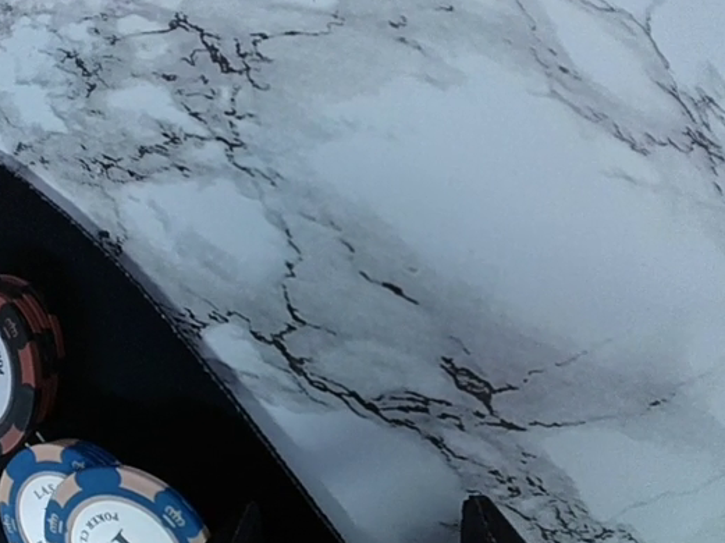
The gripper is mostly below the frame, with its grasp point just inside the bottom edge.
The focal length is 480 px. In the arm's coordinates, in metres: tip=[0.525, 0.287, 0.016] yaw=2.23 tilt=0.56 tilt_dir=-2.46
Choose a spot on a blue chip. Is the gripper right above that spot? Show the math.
Blue chip: pixel (123, 532)
Going straight down, the gripper lands at: (362, 519)
Error right in the picture ≈ -0.047 m
Error up in the picture ≈ 0.001 m
Picture right, in the arm's axes = (cos(yaw), sin(yaw)) = (cos(2.23), sin(2.23)) = (-0.612, 0.790)
Picture up, in the arm's axes = (-sin(yaw), cos(yaw)) = (-0.790, -0.612)
Move = error right × picture right + error up × picture up = -0.047 × (-0.612, 0.790) + 0.001 × (-0.790, -0.612) = (0.028, -0.038) m
Target = tip + move = (0.525, 0.287) + (0.028, -0.038) = (0.553, 0.249) m
Distance to move = √(0.028² + (-0.038)²) = 0.047 m
Lined up (within 0.02 m)? 0.047 ≥ 0.02, so no
